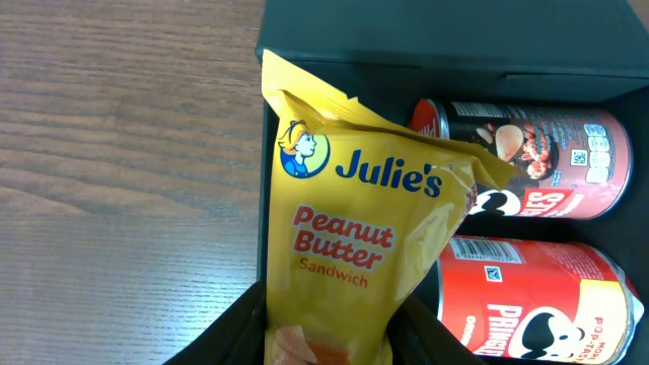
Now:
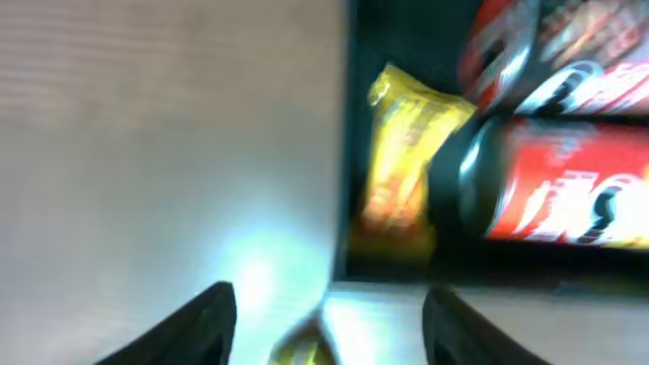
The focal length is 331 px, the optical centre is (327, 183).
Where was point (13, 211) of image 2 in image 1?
out of view
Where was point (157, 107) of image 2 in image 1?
[72, 201]
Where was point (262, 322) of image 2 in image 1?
out of view
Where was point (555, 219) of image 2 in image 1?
[490, 346]
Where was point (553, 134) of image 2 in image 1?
[484, 251]
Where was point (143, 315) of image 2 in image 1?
out of view
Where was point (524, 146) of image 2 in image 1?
[455, 266]
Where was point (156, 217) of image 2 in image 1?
[61, 325]
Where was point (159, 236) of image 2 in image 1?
[62, 348]
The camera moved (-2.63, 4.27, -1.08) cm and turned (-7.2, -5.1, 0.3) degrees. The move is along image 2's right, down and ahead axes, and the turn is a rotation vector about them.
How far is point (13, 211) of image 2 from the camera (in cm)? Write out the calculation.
Same point in image 1: out of view, so can't triangulate
Depth: about 27.4 cm
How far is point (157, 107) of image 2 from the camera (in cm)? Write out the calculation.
Same point in image 1: (72, 201)
Lens distortion: small
With the camera's turn undone = (72, 201) rotated by (7.2, 5.1, -0.3) degrees = (116, 161)
Parallax in y = 161 - 107 = 54 px
Pixels from centre = 161 - 183 = -22 px
Depth = (focal length * move down - pixels from centre * move ahead) / parallax = (331 * 4.27 - (-22) * (-1.08)) / 54 = (1413.37 - 23.76) / 54 = 1389.61 / 54 = 25.7 cm
